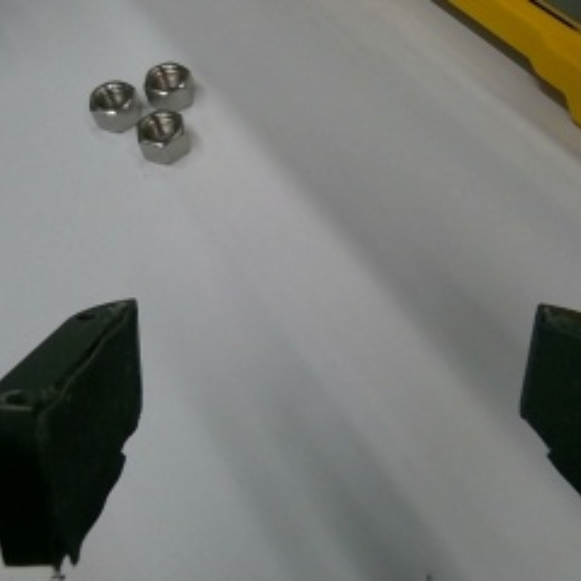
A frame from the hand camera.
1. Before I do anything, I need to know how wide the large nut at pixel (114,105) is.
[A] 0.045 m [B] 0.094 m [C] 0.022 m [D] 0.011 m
C
